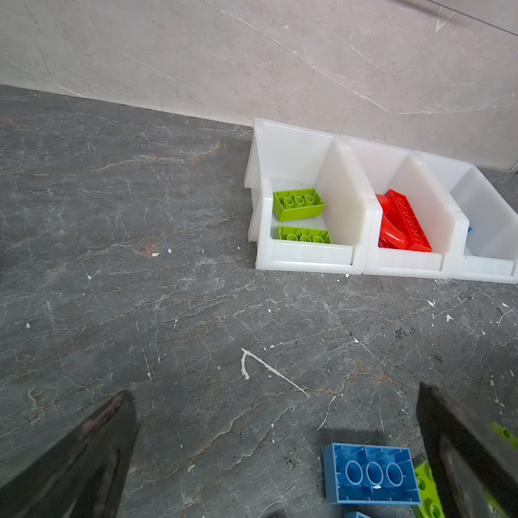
What forward distance along the gripper's axis separates the fingertips from the blue lego at x=369, y=473? Measure in mm. Roughly is fine. Return JSON.
Answer: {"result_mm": 58}
What forward distance along the gripper's axis separates the fingertips from the lime green brick at x=300, y=203? Measure in mm. Roughly is fine. Return JSON.
Answer: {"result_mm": 288}
Please report the left/right offset of the lime green brick at x=300, y=203 from the gripper. Measure in mm. Roughly is fine. Return JSON. Use signs: + is right.
Answer: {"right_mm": 28}
